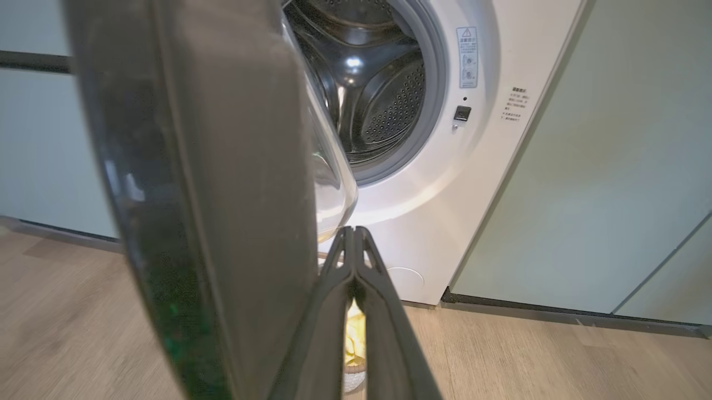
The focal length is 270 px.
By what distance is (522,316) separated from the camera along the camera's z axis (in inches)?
27.40

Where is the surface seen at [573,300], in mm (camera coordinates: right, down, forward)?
(510, 246, 614)

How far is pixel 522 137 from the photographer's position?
415 millimetres

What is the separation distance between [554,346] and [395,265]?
1.485ft

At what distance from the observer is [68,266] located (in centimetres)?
66.4

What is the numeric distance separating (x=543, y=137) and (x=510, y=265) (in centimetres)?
28.7

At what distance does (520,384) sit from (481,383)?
8.9cm

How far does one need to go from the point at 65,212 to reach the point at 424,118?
825 millimetres

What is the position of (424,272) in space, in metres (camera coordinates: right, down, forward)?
(0.154, 0.172, 0.601)

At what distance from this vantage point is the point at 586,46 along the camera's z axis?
340mm

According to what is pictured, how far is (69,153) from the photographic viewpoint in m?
0.513

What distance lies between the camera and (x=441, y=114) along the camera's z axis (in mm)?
426

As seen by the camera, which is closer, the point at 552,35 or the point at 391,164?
the point at 552,35

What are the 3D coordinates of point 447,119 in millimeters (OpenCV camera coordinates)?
(147, -120, 429)

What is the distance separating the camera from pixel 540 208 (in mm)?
484

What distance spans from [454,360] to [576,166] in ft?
1.493

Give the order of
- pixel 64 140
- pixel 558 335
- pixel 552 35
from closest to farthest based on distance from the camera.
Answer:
pixel 552 35 → pixel 64 140 → pixel 558 335

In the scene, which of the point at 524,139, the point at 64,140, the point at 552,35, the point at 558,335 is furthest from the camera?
the point at 558,335

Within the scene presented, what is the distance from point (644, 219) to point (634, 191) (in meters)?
0.080

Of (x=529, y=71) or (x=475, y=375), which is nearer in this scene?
(x=529, y=71)

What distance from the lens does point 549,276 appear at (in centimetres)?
57.6

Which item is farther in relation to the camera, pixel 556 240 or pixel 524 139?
pixel 556 240

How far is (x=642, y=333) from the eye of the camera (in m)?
0.700
